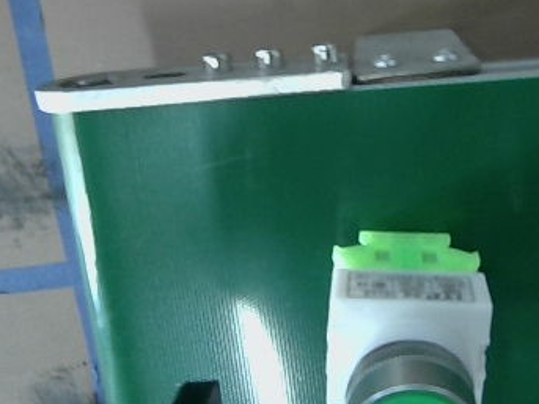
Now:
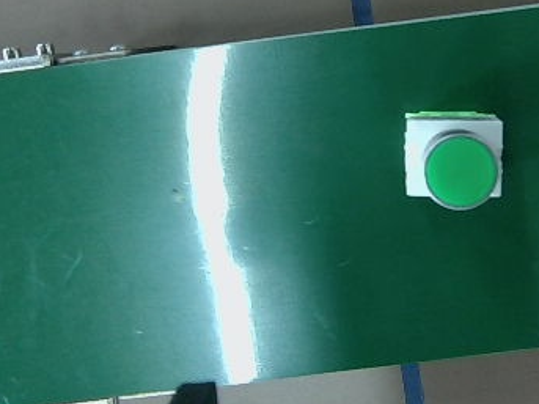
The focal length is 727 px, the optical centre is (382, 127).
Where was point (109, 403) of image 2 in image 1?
out of view
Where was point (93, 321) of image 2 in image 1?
out of view
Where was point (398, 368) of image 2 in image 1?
out of view
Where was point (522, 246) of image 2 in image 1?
out of view
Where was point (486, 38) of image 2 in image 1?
out of view
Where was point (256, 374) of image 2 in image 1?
out of view
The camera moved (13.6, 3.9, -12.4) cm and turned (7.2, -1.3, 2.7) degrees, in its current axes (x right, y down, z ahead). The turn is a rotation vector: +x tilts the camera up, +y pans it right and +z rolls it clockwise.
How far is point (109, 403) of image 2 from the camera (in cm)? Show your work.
Match in image 1: out of view, so can't triangulate
Depth by eye ≈ 32.7 cm
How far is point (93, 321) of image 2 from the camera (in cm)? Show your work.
Match in image 1: out of view, so can't triangulate
Depth by eye ≈ 32.5 cm
